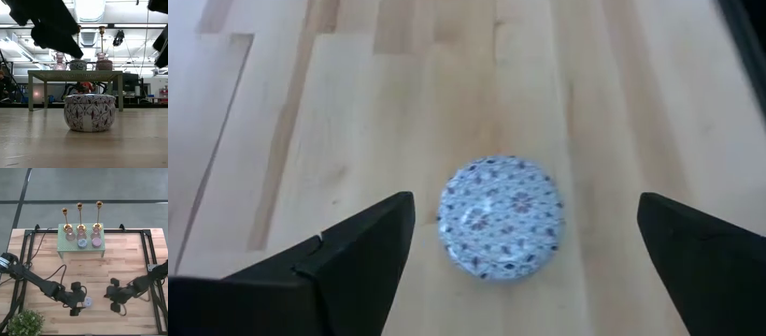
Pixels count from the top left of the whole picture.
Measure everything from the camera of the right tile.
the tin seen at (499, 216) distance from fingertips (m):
0.06
